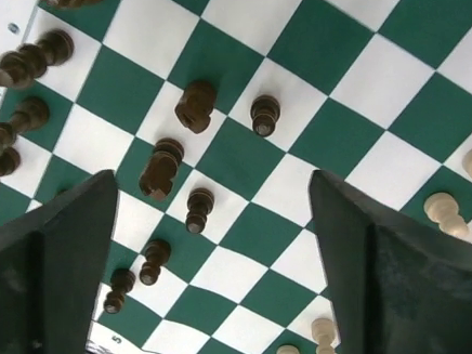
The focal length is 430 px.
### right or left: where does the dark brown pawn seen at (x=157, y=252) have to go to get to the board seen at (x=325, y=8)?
Right

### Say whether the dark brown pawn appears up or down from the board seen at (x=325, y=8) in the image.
Down

